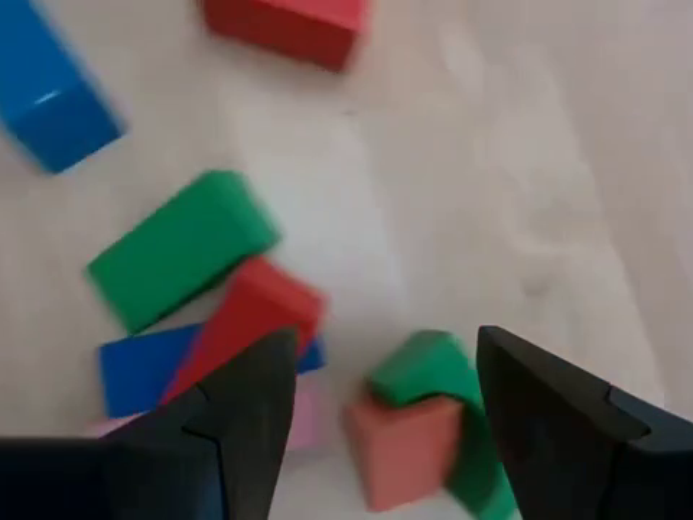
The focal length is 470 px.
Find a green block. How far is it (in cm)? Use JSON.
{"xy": [211, 228], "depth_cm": 15.3}
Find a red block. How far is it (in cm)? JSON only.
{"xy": [309, 29], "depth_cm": 16.3}
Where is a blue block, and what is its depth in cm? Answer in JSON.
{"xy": [46, 106], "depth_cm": 14.8}
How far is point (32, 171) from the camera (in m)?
0.165
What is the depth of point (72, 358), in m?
0.160
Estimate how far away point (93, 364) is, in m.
0.161
